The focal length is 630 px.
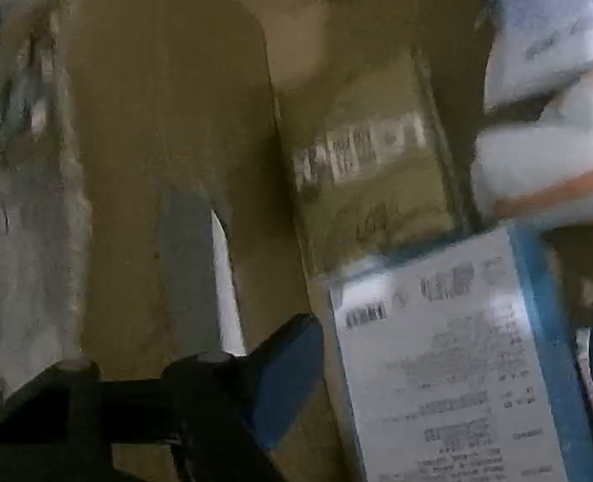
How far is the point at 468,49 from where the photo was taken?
0.252 metres

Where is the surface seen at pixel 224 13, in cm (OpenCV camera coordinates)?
(-3.6, -10.2, 27.6)

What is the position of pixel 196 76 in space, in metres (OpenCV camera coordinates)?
(-0.042, -0.065, 0.250)

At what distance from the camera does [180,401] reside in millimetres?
87

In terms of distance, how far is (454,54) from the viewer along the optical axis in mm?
255

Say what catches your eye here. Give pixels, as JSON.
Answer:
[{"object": "white-and-blue labelled packet", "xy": [446, 383]}]

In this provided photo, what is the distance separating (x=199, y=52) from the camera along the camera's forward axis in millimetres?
255

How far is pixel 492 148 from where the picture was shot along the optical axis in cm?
20.2

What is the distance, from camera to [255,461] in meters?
0.071

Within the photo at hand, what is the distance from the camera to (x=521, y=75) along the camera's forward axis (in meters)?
0.214

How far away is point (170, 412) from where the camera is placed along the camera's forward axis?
0.089 meters
